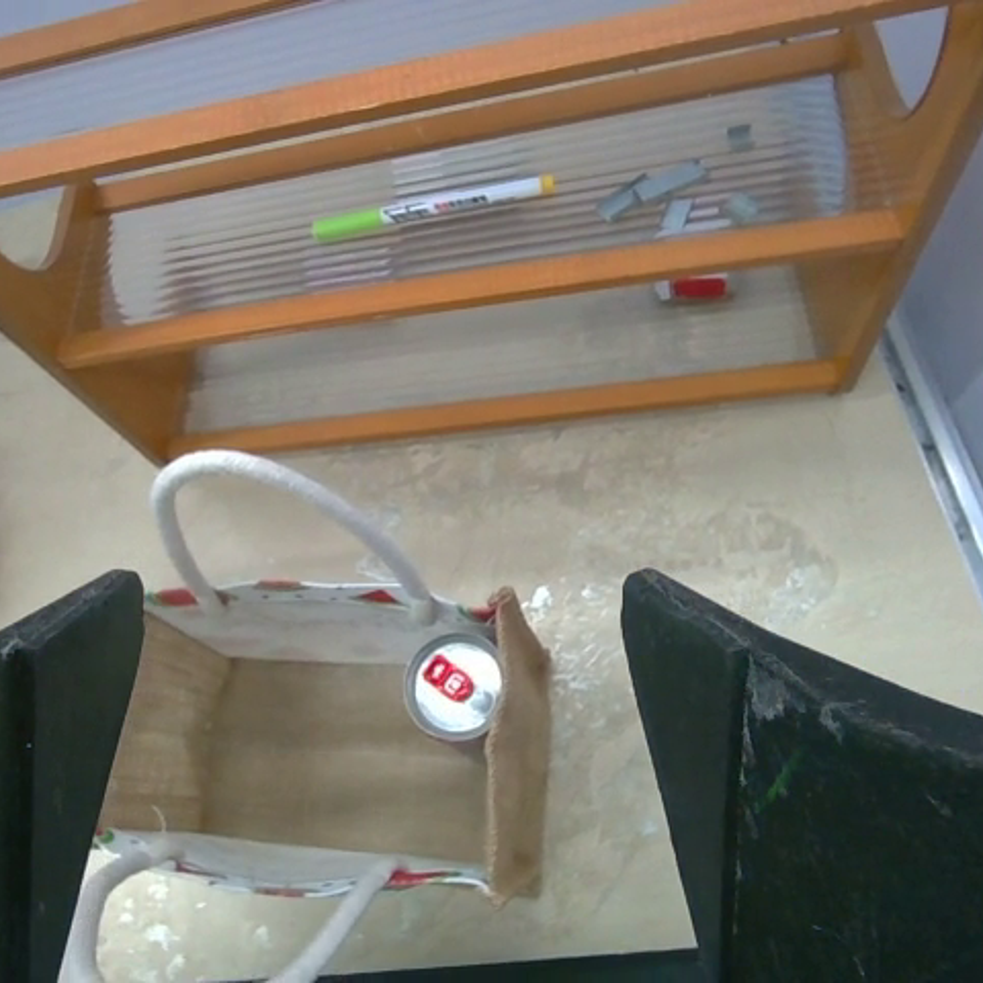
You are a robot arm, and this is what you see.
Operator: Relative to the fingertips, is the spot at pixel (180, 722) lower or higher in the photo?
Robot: The spot at pixel (180, 722) is lower in the photo.
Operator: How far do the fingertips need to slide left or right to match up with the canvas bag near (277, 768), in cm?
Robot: Probably 7.0 centimetres left.
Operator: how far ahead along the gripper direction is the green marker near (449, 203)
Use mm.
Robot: Still 337 millimetres.
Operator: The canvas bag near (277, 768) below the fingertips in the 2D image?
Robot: Yes.
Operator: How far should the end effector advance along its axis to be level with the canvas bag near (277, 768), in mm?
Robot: 109 millimetres along the approach axis.
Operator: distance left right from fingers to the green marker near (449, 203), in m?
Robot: For the green marker near (449, 203): 0.036 metres right.
